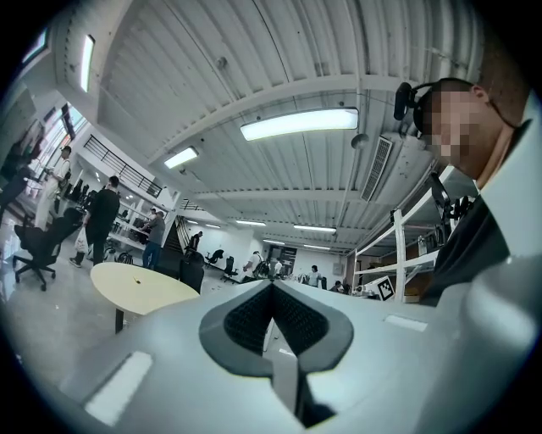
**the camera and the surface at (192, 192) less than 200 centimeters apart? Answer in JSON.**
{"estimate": false}

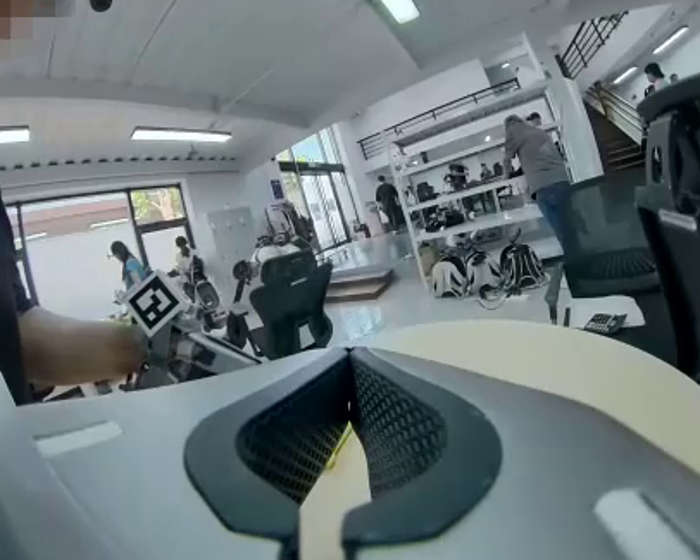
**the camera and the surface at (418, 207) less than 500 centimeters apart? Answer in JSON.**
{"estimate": true}

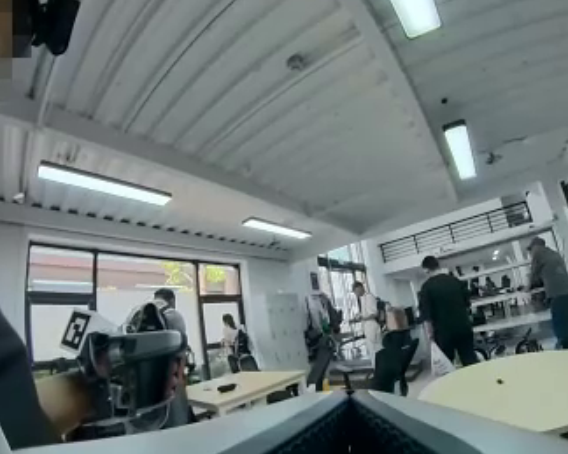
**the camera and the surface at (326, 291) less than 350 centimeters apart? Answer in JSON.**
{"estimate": false}

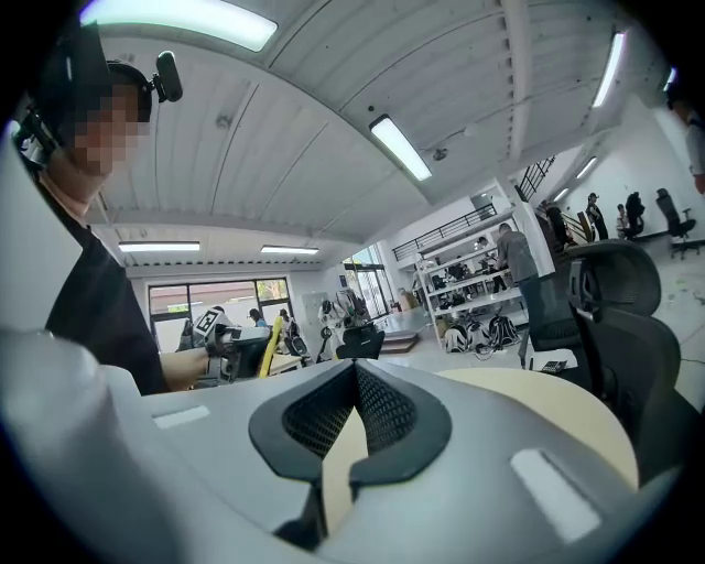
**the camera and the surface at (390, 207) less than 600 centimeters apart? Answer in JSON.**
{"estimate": true}

